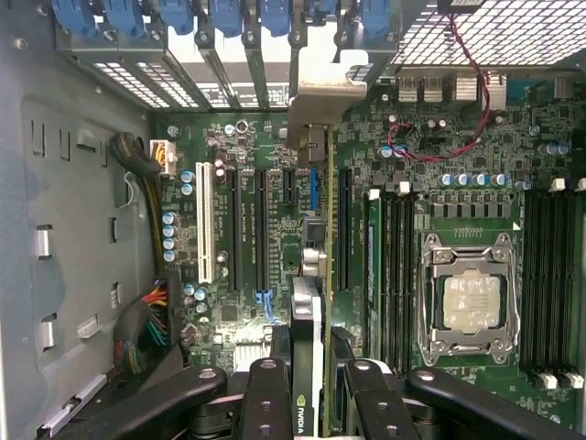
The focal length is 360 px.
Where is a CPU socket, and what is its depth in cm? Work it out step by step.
Position in the image: (467, 302)
Edges: (467, 246), (469, 354)
Span in pixels = sqrt((469 - 467)**2 + (354 - 246)**2) = 108 px
Real span ~ 8.3 cm
Distance = focal length * real span / span in pixels = 360 * 8.3 / 108 = 27.7 cm
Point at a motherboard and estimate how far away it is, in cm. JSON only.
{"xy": [456, 252], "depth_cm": 27.0}
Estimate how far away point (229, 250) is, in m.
0.267
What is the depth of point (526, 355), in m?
0.275
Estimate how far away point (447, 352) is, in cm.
27.4
